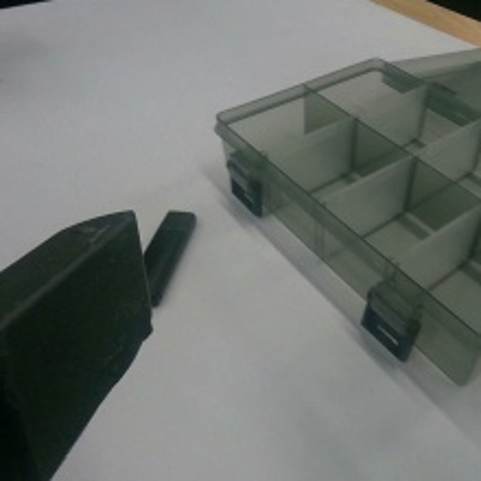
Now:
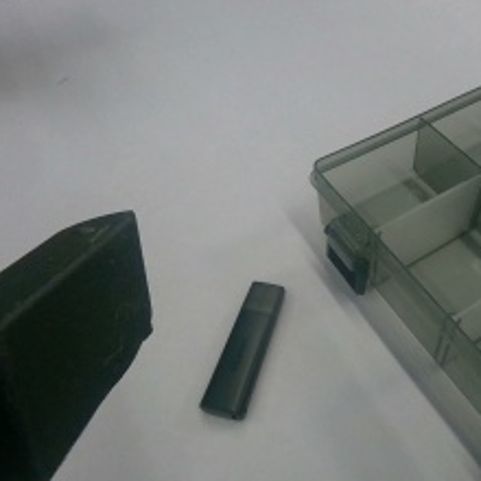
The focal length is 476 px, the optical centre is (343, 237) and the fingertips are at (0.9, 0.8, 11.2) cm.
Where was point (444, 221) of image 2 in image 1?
[325, 158]
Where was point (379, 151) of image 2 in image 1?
[273, 112]
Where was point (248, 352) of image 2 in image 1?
[162, 258]
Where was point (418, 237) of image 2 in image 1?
[304, 169]
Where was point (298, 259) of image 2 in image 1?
[209, 199]
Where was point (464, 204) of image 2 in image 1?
[340, 146]
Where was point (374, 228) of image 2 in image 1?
[262, 152]
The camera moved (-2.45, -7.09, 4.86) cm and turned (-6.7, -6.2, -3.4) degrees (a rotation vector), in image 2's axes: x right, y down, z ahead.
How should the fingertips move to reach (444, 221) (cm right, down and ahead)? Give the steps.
Same point in image 1: (325, 158)
Lens distortion: small
Without the rotation = (325, 158) rotated by (6.7, 6.2, 3.4) degrees = (383, 100)
Parallax in y = 100 - 221 = -121 px
Pixels from centre = 100 - 237 = -137 px
Depth = (focal length * move down - pixels from centre * move ahead) / parallax = (476 * (-7.09) - (-137) * 4.86) / (-121) = (-3374.84 - (-665.82)) / (-121) = -2709.02 / (-121) = 22.4 cm
Right of the camera = (x - centre x) * depth / focal length = (444 - 343) * 22.4 / 476 = 4.8 cm
Down from the camera = (y - centre y) * depth / focal length = (221 - 237) * 22.4 / 476 = -0.8 cm
Offset = (right, down, depth) - fingertips = (4.8, -0.8, 22.4) - (0.9, 0.8, 11.2) = (3.9, -1.6, 11.2) cm
Between the fingers? no
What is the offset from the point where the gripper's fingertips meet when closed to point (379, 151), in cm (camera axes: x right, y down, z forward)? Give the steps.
Same point in image 1: (273, 112)
Lens distortion: small
Without the rotation = (273, 112) rotated by (6.7, 6.2, 3.4) degrees = (333, 49)
Parallax in y = 49 - 151 = -102 px
Pixels from centre = 49 - 237 = -188 px
Depth = (focal length * move down - pixels from centre * move ahead) / parallax = (476 * (-7.09) - (-188) * 4.86) / (-102) = (-3374.84 - (-913.68)) / (-102) = -2461.16 / (-102) = 24.1 cm
Right of the camera = (x - centre x) * depth / focal length = (379 - 343) * 24.1 / 476 = 1.8 cm
Down from the camera = (y - centre y) * depth / focal length = (151 - 237) * 24.1 / 476 = -4.4 cm
Offset = (right, down, depth) - fingertips = (1.8, -4.4, 24.1) - (0.9, 0.8, 11.2) = (0.9, -5.2, 12.9) cm
Between the fingers? no
